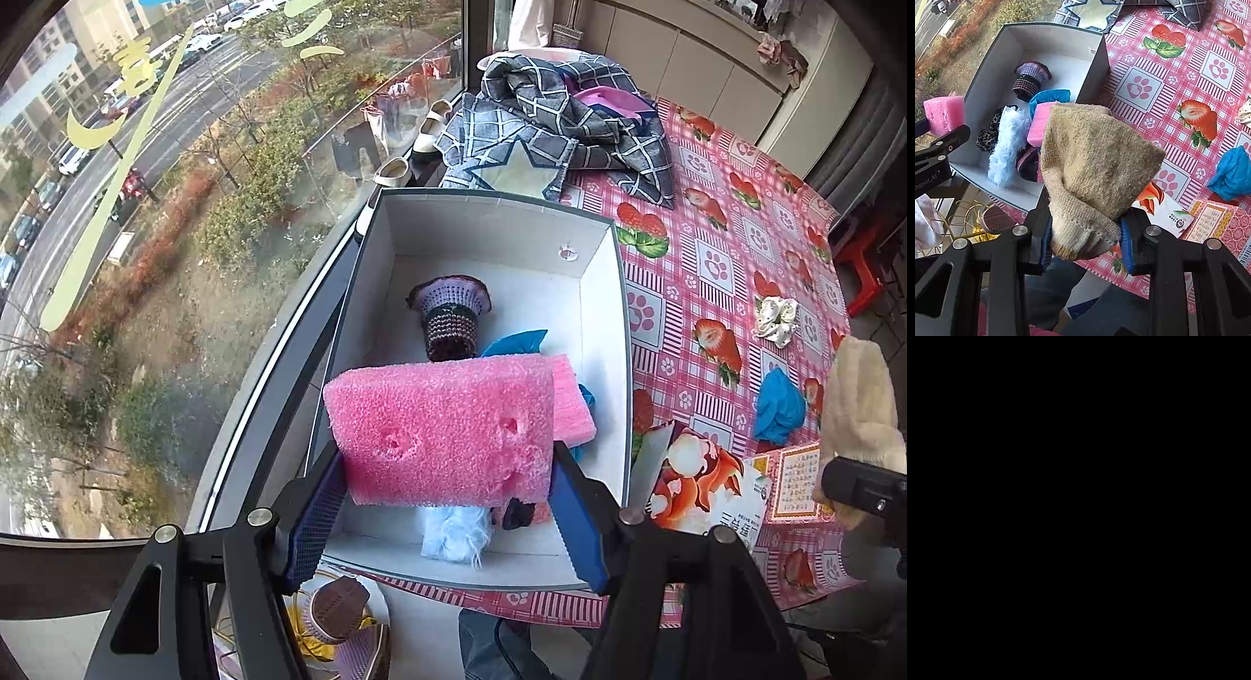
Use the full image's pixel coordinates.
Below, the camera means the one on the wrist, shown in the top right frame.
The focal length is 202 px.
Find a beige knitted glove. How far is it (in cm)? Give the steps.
Position in the image: (1095, 165)
Edges: (1052, 232), (1116, 119)
Size in pixels = √((1116 - 1052)² + (232 - 119)²) = 130 px
Actual size ≈ 5.9 cm
Distance = focal length · actual size / size in pixels = 202 · 5.9 / 130 = 9.2 cm
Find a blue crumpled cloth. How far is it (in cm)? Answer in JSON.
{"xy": [1234, 175], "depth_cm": 24.0}
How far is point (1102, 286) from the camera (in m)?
0.762
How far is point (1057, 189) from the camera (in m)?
0.089
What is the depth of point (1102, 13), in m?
0.374
